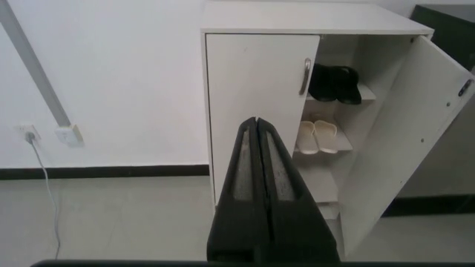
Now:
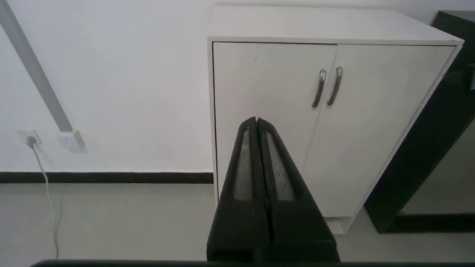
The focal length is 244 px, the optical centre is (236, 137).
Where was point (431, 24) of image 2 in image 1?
[409, 17]
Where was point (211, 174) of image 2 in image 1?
[207, 166]
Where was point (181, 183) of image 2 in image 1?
[178, 176]
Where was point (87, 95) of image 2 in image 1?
[85, 90]
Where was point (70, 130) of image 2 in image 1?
[69, 125]
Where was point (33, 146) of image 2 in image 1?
[31, 142]
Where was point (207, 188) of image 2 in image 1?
[203, 180]
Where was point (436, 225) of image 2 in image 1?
[421, 208]
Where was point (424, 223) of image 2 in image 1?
[410, 207]
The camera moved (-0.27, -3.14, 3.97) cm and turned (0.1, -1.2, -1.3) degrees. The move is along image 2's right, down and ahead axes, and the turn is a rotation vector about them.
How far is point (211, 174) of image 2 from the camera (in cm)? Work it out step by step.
In image 1: (207, 166)
Lens distortion: small
Without the rotation = (207, 166) rotated by (-0.1, 1.2, 1.3) degrees = (212, 166)
Parallax in y = 166 - 174 = -8 px, too small to triangulate
Depth by eye ≈ 108.3 cm
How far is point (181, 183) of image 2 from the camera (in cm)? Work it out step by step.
In image 1: (178, 176)
Lens distortion: small
Without the rotation = (178, 176) rotated by (-0.1, 1.2, 1.3) degrees = (182, 175)
Parallax in y = 175 - 183 = -8 px, too small to triangulate
Depth by eye ≈ 111.0 cm
